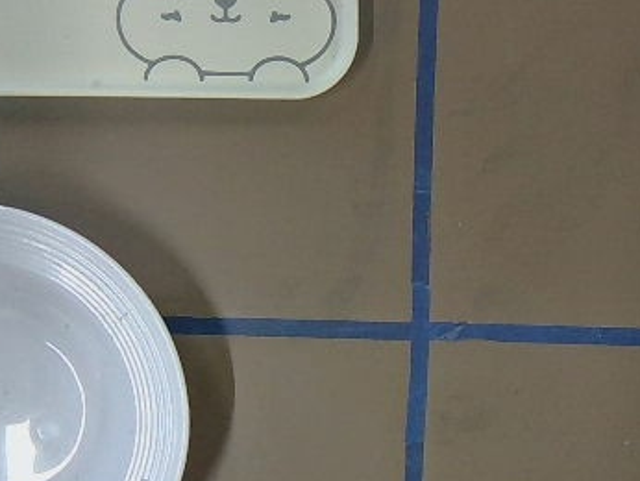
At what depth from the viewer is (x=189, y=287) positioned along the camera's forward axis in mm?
483

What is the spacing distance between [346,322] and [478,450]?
0.337 feet

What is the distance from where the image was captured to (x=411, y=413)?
1.550 ft

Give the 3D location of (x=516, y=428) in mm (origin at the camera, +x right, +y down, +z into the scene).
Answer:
(109, 105, 467)

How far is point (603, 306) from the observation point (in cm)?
46.1

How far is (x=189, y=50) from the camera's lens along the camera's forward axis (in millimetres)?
478

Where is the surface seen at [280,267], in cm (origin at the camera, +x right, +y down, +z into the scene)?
(-2.1, 1.5, 47.8)

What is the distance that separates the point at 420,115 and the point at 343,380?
5.96 inches

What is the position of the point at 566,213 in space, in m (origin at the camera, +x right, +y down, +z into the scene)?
(0.135, -0.015, 0.463)

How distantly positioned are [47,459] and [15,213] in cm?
13.7

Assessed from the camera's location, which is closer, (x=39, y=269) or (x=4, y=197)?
(x=39, y=269)

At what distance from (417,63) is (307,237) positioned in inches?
4.38

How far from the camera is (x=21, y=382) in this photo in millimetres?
486

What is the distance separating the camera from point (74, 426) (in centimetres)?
48.4

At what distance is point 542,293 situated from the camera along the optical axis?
464 millimetres

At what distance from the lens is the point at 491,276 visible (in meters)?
0.47

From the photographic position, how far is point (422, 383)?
47.2cm

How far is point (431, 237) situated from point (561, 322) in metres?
0.09
